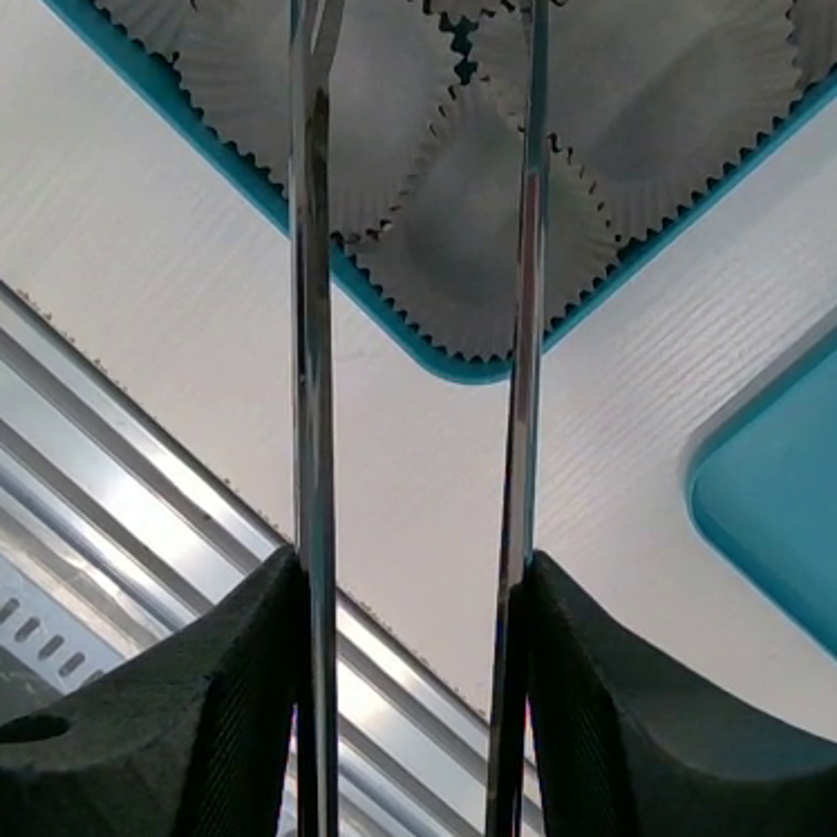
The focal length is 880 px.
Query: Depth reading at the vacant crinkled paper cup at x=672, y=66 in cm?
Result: around 23.1 centimetres
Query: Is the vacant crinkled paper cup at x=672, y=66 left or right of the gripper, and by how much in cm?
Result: right 6.7 centimetres
